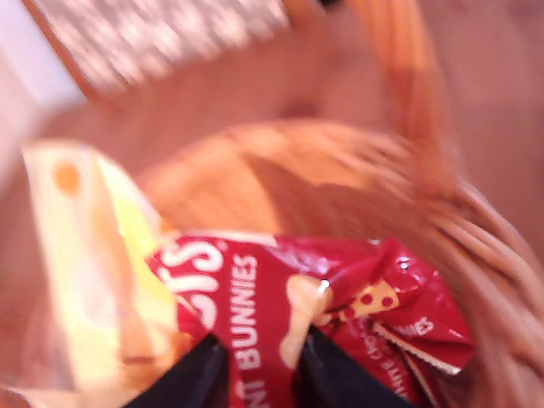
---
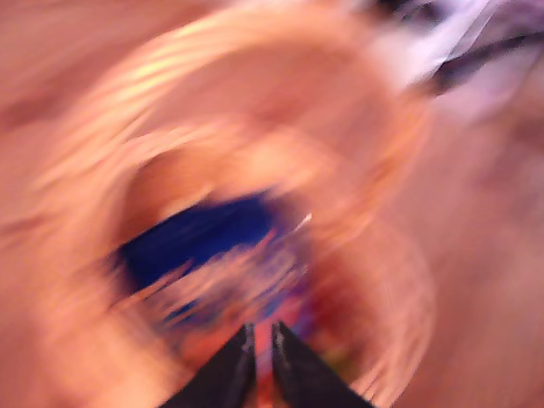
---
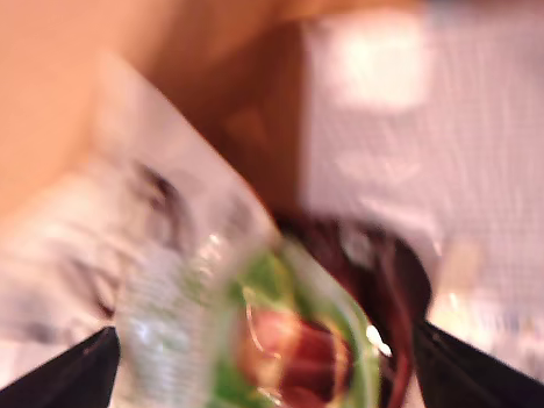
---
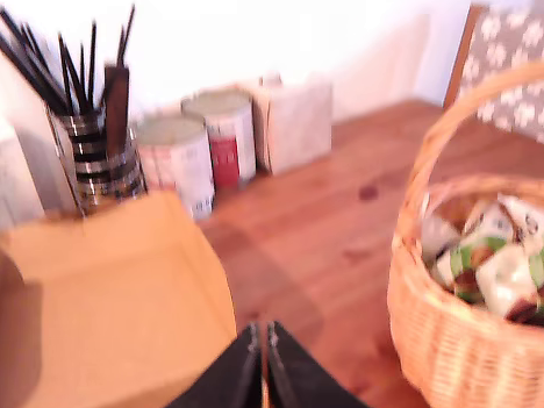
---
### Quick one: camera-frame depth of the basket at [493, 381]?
0.369 meters.

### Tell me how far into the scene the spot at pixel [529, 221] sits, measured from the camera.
0.423 meters.

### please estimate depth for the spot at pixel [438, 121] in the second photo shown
0.554 meters.

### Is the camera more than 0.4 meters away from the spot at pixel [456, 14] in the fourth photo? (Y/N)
Y.

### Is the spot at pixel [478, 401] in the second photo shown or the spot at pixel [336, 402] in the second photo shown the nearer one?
The spot at pixel [336, 402] in the second photo shown.

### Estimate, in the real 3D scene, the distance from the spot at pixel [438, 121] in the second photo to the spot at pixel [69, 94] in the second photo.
0.372 meters.

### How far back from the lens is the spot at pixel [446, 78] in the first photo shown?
0.392 meters.

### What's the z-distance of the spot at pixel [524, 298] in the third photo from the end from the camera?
0.430 meters.

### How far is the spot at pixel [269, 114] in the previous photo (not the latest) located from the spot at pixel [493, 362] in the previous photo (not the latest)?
0.090 meters.

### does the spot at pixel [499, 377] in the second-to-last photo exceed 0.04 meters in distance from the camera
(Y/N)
Y.

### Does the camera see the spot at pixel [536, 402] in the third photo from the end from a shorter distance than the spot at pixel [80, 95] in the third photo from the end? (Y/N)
Y.

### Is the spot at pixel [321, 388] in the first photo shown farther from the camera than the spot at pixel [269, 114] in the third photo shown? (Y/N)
N.

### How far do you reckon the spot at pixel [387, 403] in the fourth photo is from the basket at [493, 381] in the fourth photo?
0.101 meters.

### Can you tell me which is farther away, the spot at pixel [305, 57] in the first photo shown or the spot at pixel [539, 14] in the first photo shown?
The spot at pixel [305, 57] in the first photo shown.

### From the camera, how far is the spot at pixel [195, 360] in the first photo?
0.102 meters.

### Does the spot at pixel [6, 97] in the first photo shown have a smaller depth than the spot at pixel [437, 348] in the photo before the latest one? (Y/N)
N.

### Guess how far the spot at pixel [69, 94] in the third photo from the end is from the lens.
0.511 meters.

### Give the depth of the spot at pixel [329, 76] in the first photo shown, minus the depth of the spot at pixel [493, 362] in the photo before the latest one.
0.354 meters.

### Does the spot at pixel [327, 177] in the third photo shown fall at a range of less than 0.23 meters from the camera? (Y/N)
Y.

